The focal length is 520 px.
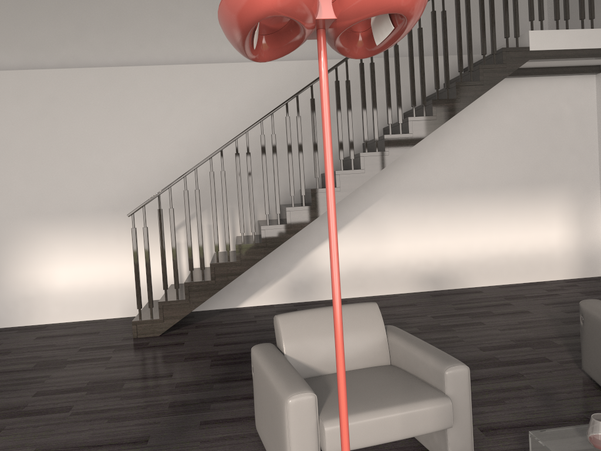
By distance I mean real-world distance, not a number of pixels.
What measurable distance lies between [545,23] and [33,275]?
7.91 m

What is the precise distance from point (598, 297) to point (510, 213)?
146 cm

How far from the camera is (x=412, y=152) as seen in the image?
663 cm

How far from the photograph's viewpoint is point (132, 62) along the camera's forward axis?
23.5ft

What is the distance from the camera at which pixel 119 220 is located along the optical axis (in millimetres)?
6243

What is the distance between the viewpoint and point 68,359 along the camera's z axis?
4.77m

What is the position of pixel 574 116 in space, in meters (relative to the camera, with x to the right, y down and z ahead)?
(3.62, -1.17, 6.86)

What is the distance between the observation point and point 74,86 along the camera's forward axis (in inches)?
242

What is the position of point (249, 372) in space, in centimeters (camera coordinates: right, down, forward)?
(-41, 133, 413)

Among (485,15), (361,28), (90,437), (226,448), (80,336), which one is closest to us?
(361,28)

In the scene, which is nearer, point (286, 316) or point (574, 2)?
point (286, 316)

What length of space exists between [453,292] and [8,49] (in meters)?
6.68

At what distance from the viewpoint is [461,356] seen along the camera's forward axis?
4.21m

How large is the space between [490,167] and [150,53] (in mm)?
4841

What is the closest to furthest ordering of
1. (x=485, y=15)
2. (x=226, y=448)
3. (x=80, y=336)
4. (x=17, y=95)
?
1. (x=226, y=448)
2. (x=80, y=336)
3. (x=17, y=95)
4. (x=485, y=15)

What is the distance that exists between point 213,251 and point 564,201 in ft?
15.2

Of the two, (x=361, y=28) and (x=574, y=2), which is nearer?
(x=361, y=28)

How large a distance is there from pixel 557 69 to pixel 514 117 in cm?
82

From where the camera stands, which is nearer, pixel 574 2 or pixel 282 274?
pixel 282 274

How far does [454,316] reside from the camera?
540cm

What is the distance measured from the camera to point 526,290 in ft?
20.9

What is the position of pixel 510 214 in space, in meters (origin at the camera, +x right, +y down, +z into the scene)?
(2.74, 0.11, 6.80)

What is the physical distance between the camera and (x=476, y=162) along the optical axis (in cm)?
673
